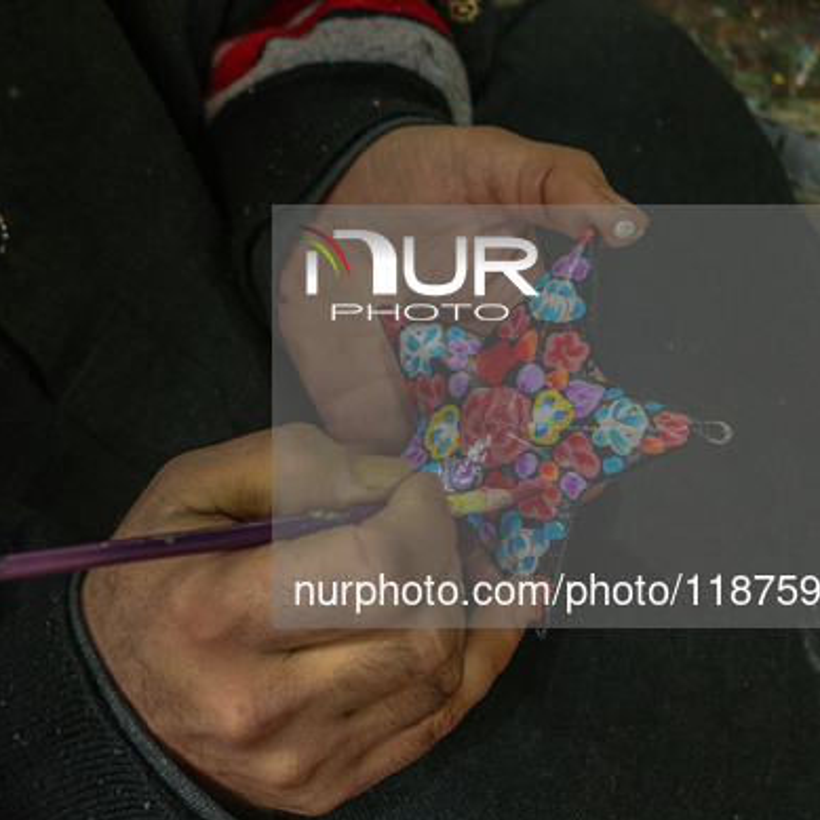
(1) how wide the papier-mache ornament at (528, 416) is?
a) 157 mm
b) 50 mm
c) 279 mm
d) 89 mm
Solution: d
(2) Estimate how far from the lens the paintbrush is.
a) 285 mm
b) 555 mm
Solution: a
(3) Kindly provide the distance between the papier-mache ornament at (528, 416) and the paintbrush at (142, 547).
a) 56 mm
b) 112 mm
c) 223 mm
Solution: b
